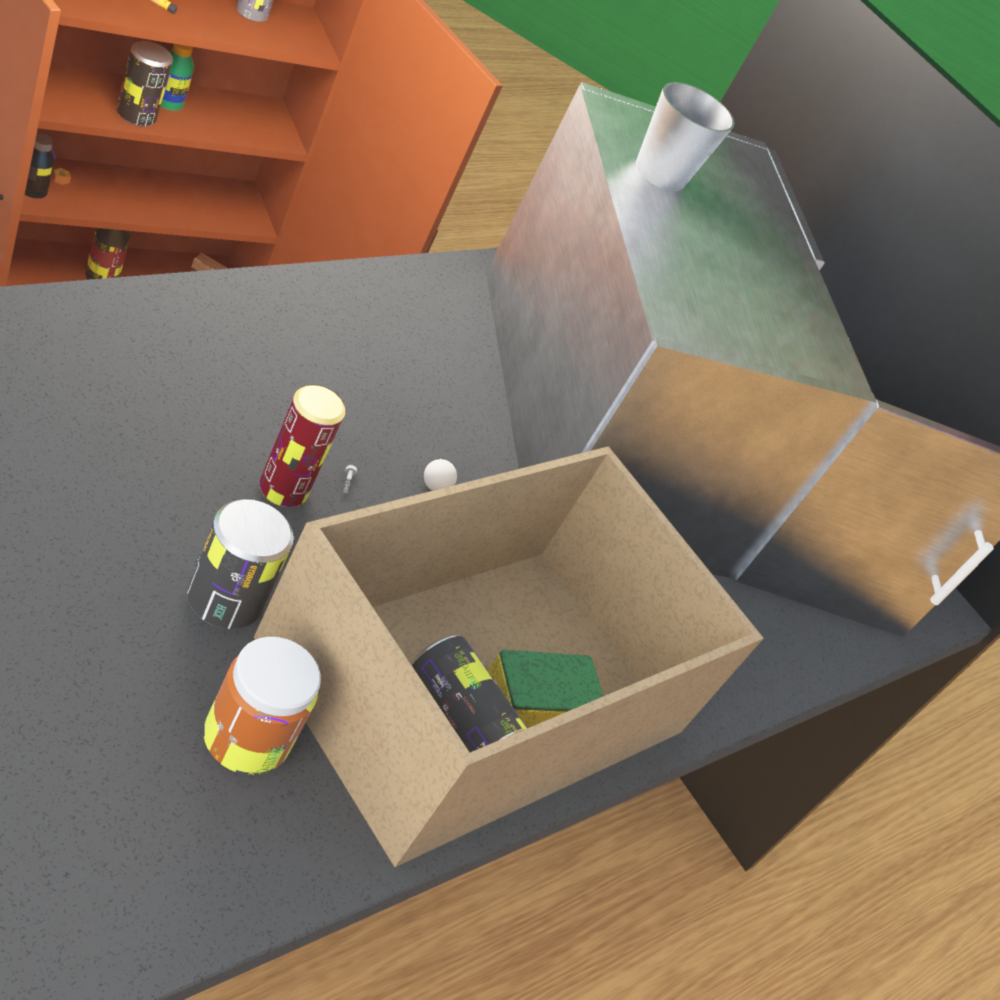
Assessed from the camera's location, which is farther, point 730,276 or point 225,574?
point 730,276

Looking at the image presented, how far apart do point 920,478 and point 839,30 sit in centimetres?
66.1

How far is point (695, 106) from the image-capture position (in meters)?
1.571

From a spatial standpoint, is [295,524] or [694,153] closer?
[295,524]

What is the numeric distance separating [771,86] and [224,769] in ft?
4.054

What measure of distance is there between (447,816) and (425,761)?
69mm

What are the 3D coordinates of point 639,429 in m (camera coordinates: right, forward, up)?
(0.146, 1.427, 0.074)

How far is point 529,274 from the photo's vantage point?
1.702 m

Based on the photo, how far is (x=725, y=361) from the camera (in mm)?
1373

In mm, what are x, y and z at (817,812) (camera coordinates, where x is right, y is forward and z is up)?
(547, 2344, -539)

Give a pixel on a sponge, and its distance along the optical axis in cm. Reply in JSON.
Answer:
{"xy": [545, 683], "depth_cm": 134.2}

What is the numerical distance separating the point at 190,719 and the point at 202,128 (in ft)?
4.534

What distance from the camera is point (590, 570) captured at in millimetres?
1471

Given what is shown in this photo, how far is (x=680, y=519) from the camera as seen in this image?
1.542 metres

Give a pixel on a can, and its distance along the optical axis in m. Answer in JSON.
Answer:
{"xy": [301, 446], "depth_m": 1.355}

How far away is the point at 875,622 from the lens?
1669 mm

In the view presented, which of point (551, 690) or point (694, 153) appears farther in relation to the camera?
point (694, 153)

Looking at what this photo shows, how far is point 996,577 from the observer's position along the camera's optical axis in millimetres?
1756

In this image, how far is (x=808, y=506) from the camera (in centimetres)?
153.8
